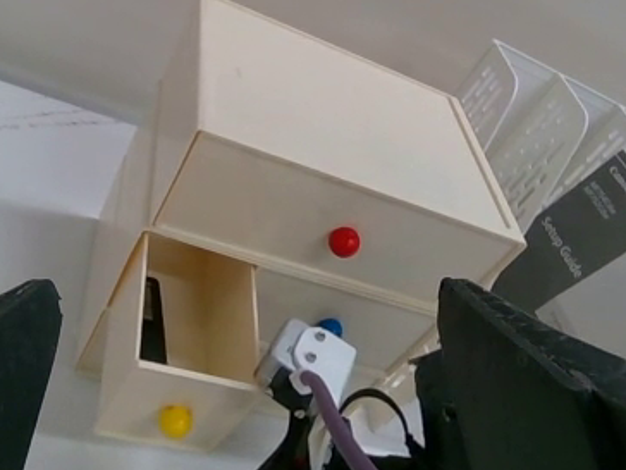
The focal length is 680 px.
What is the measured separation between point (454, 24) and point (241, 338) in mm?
469

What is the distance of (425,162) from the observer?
450 millimetres

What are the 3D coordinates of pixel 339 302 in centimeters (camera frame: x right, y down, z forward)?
(1.8, 4.6, 46.3)

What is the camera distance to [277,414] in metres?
0.556

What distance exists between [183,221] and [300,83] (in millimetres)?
124

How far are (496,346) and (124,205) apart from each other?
1.341 feet

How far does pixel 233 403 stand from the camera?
0.371 metres

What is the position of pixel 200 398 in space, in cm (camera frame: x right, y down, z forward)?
(-6.1, 8.8, 36.3)

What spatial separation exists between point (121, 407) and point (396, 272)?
0.633 feet

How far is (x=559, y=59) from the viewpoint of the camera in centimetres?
77.0

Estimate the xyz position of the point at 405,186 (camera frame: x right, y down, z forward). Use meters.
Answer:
(0.055, -0.029, 0.414)

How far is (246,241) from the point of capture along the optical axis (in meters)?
0.411

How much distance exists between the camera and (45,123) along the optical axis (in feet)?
2.145

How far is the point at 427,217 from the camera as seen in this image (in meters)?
0.415

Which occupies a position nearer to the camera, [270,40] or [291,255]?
[291,255]

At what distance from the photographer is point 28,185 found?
0.588 metres

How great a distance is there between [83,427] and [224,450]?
10.8 centimetres

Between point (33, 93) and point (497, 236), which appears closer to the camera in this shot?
point (497, 236)

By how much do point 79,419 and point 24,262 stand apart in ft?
0.468

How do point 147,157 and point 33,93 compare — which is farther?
point 33,93

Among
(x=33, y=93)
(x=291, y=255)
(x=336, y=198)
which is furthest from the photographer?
(x=33, y=93)

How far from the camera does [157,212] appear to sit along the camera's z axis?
15.16 inches

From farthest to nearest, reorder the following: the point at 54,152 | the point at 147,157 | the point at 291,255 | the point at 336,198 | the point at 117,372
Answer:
the point at 54,152
the point at 147,157
the point at 291,255
the point at 336,198
the point at 117,372
